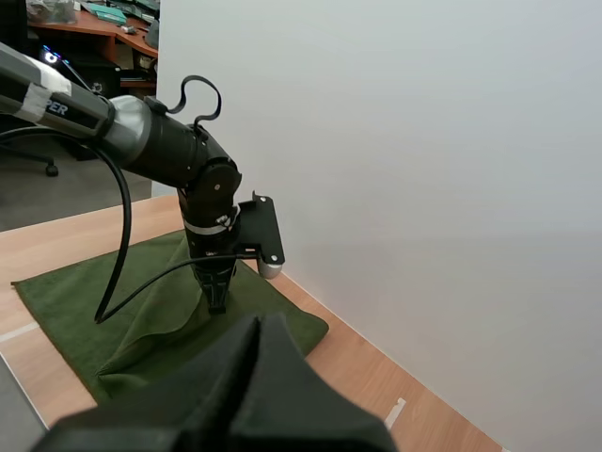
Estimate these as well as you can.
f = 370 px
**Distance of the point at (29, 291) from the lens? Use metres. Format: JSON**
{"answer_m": 0.538}

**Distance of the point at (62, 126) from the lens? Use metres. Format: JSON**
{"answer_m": 0.299}

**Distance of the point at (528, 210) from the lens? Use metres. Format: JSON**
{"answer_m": 0.456}

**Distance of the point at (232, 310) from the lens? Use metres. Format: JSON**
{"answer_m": 0.629}

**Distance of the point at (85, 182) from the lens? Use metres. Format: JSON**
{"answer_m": 2.019}

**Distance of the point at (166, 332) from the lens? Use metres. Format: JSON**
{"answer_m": 0.547}

